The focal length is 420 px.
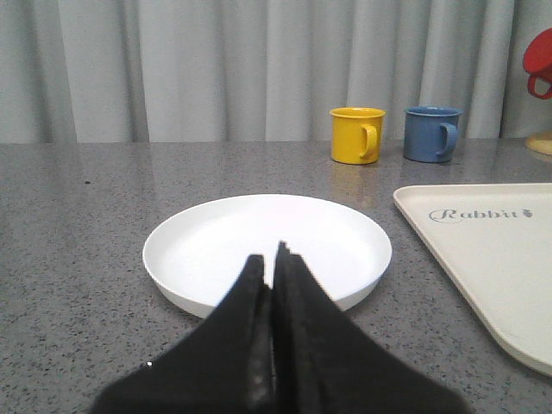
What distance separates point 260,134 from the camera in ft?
2.42

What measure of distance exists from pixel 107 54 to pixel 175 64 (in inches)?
4.26

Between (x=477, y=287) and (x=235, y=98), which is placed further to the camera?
(x=235, y=98)

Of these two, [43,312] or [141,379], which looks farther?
[43,312]

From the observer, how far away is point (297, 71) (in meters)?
0.70

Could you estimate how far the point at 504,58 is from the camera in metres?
0.70

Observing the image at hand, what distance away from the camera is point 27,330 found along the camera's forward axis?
0.26 meters

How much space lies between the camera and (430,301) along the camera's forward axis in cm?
28.1

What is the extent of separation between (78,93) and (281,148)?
0.35 m

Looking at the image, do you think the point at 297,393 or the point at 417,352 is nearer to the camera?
the point at 297,393

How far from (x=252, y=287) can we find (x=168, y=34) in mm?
647

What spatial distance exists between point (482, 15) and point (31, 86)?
0.75m

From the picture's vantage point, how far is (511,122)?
740 mm

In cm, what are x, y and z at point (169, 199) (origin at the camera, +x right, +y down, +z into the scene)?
(-11.8, 1.3, 46.7)

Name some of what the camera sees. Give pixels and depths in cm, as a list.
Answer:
- white plate (199, 250): 34.8 cm

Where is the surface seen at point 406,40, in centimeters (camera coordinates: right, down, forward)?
(21.4, -24.2, 70.0)

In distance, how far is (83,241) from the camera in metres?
0.38

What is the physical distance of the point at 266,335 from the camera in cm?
8.8
